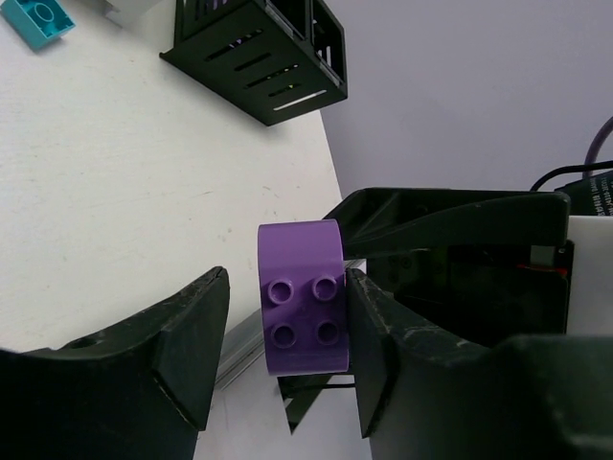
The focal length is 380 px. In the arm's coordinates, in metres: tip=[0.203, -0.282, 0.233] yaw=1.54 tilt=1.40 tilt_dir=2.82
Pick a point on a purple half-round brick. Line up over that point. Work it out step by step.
Purple half-round brick: at (301, 296)
Spot straight below the gripper: (20, 313)
Gap right in the image ≈ -0.002 m
Gap up in the image ≈ -0.009 m (measured parallel to the ground, though from here the point appears above the landing spot)
Image right, in the arm's axes = (cos(yaw), sin(yaw)) = (cos(1.54), sin(1.54)) = (0.031, 1.000)
Image up, in the arm's axes = (-sin(yaw), cos(yaw)) = (-1.000, 0.031)
Move = gap right * image right + gap up * image up = -0.002 * (0.031, 1.000) + (-0.009) * (-1.000, 0.031) = (0.009, -0.002) m
Goal = tip + move = (0.203, -0.282) + (0.009, -0.002) = (0.212, -0.284) m
Distance to move = sqrt(0.009^2 + (-0.002)^2) = 0.009 m
Lined up before the move (within 0.02 m)? 0.009 < 0.02, so yes
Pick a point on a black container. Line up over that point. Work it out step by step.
Black container: at (259, 57)
Spot straight below the gripper: (20, 313)
Gap right in the image ≈ 0.121 m
Gap up in the image ≈ 0.279 m
Image right, in the arm's axes = (cos(yaw), sin(yaw)) = (cos(1.54), sin(1.54)) = (0.031, 1.000)
Image up, in the arm's axes = (-sin(yaw), cos(yaw)) = (-1.000, 0.031)
Move = gap right * image right + gap up * image up = 0.121 * (0.031, 1.000) + 0.279 * (-1.000, 0.031) = (-0.275, 0.130) m
Goal = tip + move = (0.203, -0.282) + (-0.275, 0.130) = (-0.072, -0.152) m
Distance to move = sqrt((-0.275)^2 + 0.130^2) = 0.304 m
Lined up before the move (within 0.02 m)? 0.304 >= 0.02, so no
